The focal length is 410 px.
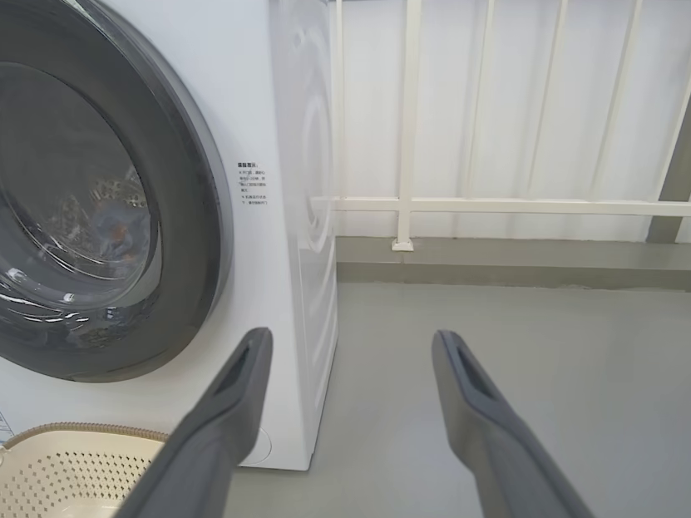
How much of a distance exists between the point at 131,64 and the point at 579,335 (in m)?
0.981

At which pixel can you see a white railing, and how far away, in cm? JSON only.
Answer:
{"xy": [557, 208], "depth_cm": 116.7}

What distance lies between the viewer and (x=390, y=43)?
1077 millimetres

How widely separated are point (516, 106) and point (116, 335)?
1.086m

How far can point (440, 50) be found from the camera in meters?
1.085

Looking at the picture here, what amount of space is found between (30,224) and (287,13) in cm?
44.8

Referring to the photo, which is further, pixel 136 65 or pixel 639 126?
pixel 639 126

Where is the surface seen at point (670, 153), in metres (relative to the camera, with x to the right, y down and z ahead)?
(0.854, -0.277, 1.079)

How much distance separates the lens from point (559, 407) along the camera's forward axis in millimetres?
731

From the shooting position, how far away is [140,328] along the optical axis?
0.476m

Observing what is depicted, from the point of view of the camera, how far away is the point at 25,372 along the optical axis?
58.5 cm

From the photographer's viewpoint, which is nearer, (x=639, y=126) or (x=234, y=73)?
(x=234, y=73)

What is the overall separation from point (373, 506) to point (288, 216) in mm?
422

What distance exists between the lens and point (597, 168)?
112.2 cm

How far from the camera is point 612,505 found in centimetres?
54.9

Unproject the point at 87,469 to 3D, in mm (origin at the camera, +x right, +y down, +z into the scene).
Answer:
(-376, 307, 579)

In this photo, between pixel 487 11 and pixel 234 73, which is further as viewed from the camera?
pixel 487 11

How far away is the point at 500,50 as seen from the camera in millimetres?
1066
